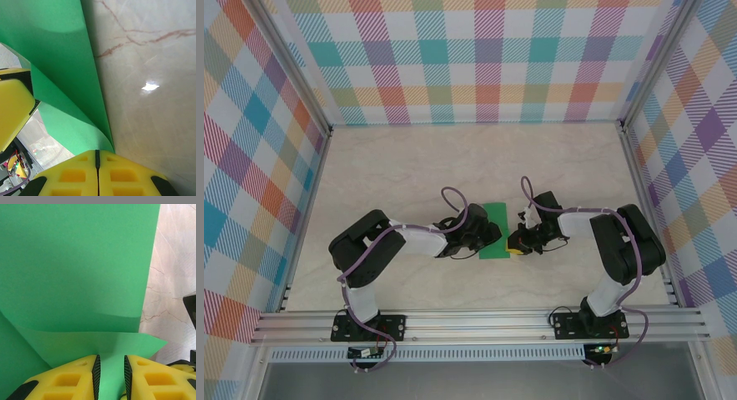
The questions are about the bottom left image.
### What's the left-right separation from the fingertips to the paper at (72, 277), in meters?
Left 0.021 m.

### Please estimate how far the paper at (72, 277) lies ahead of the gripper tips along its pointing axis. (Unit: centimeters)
About 1.3 cm.

